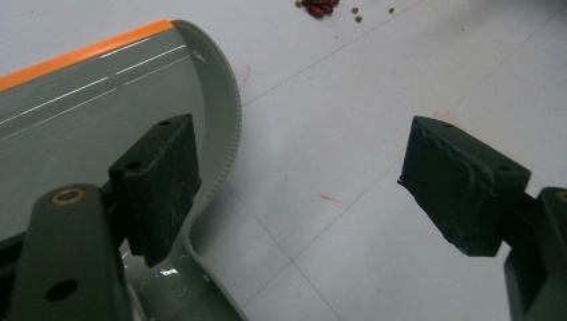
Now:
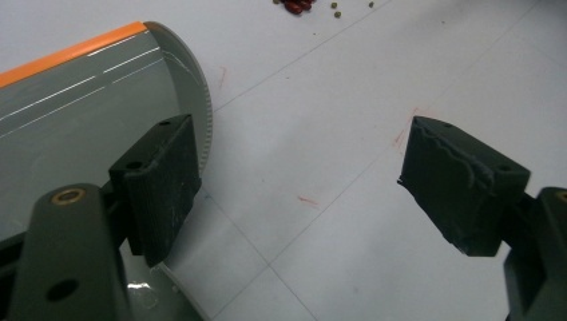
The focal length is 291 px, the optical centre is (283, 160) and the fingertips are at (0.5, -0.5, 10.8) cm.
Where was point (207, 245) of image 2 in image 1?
[232, 239]
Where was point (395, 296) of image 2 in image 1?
[414, 297]
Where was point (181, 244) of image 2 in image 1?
[206, 237]
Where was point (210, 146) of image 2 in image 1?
[239, 140]
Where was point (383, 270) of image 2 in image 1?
[402, 271]
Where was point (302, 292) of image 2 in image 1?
[325, 289]
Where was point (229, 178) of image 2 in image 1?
[253, 174]
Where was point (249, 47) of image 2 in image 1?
[272, 47]
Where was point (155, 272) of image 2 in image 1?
[184, 261]
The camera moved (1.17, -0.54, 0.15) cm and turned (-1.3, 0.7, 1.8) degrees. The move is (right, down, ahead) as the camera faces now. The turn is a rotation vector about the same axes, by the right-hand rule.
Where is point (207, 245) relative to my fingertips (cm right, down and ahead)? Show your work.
Match in image 1: (232, 239)
Lens distortion: small
Without the rotation = (232, 239) rotated by (1.3, -0.7, -1.8) degrees = (231, 234)
Shift in x = 231 - 207 = 24 px
Pixels from centre = 231 - 283 = -52 px
Depth = (focal length * move right - pixels from centre * move ahead) / shift = (291 * 1.17 - (-52) * 0.15) / 24 = (340.47 - (-7.8)) / 24 = 348.27 / 24 = 14.5 cm
Right of the camera = (x - centre x) * depth / focal length = (207 - 283) * 14.5 / 291 = -3.8 cm
Down from the camera = (y - centre y) * depth / focal length = (245 - 160) * 14.5 / 291 = 4.2 cm
From the fingertips = (right, down, depth) - fingertips = (-3.8, 4.2, 14.5) - (0.5, -0.5, 10.8) = (-4.3, 4.7, 3.7) cm
Between the fingers? no
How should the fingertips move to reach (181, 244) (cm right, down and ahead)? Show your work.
Match in image 1: (206, 237)
Lens distortion: small
Without the rotation = (206, 237) rotated by (1.3, -0.7, -1.8) degrees = (205, 233)
Shift in x = 205 - 181 = 24 px
Pixels from centre = 205 - 283 = -78 px
Depth = (focal length * move right - pixels from centre * move ahead) / shift = (291 * 1.17 - (-78) * 0.15) / 24 = (340.47 - (-11.7)) / 24 = 352.17 / 24 = 14.7 cm
Right of the camera = (x - centre x) * depth / focal length = (181 - 283) * 14.7 / 291 = -5.2 cm
Down from the camera = (y - centre y) * depth / focal length = (244 - 160) * 14.7 / 291 = 4.2 cm
From the fingertips = (right, down, depth) - fingertips = (-5.2, 4.2, 14.7) - (0.5, -0.5, 10.8) = (-5.7, 4.7, 3.9) cm
Between the fingers? no
